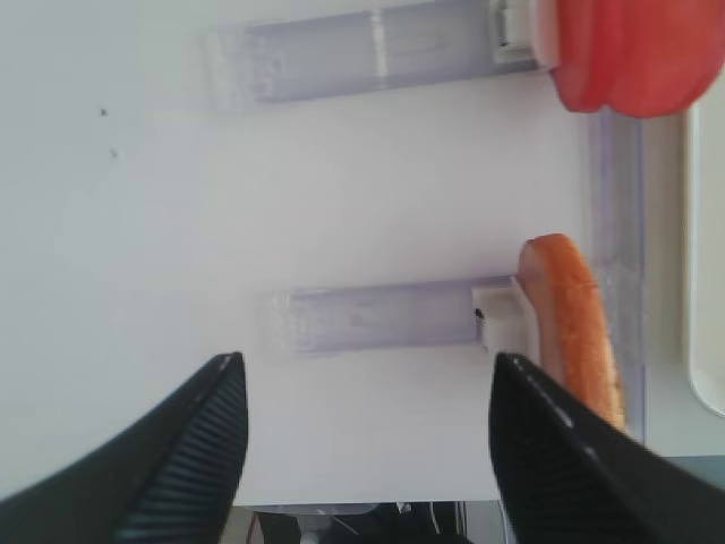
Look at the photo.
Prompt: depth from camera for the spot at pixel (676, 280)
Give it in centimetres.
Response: 26.4 centimetres

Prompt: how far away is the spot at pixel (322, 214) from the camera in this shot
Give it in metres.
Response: 0.275 metres

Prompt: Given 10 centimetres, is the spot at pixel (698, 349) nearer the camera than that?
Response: Nope

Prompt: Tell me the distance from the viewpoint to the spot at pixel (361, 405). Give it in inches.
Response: 11.8 inches

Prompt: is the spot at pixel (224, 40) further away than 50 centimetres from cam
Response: Nope

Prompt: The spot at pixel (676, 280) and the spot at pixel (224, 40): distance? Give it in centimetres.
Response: 24.0 centimetres

